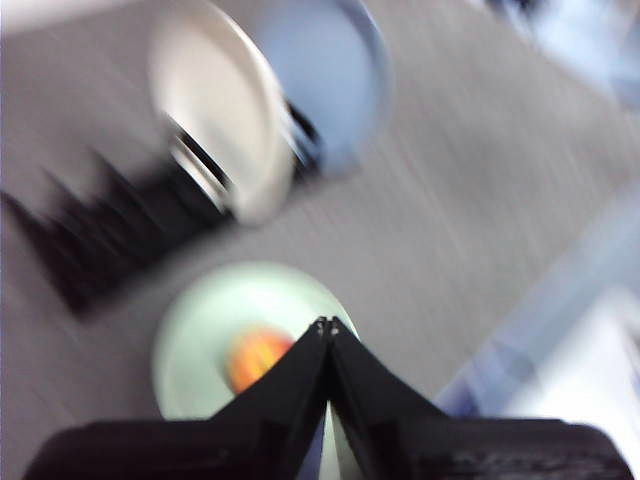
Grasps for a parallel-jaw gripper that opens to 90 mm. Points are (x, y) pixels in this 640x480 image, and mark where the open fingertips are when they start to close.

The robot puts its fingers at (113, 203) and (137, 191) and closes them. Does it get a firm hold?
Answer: Yes

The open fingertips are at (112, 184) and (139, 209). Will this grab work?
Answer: No

